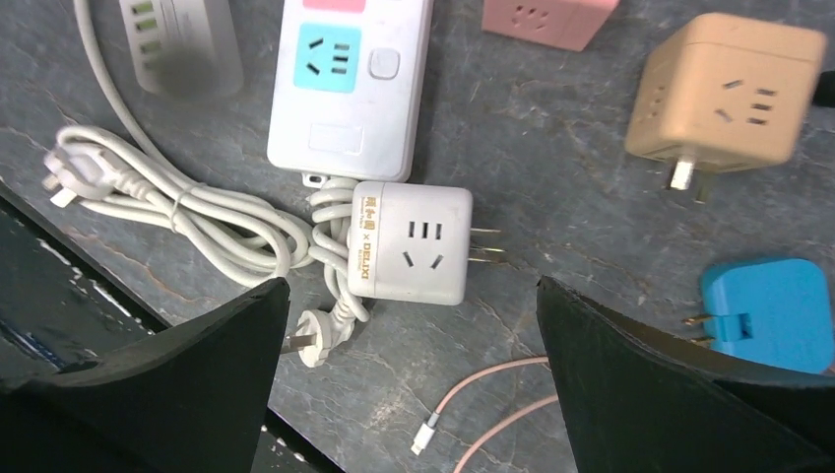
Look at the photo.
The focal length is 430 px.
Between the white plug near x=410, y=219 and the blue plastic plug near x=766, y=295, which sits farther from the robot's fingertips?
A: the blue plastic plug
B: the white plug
A
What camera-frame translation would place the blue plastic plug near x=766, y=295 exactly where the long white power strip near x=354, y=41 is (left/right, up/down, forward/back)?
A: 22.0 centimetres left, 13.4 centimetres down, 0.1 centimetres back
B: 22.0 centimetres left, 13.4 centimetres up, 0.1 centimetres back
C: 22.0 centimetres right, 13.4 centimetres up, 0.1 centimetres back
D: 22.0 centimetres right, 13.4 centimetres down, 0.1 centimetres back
B
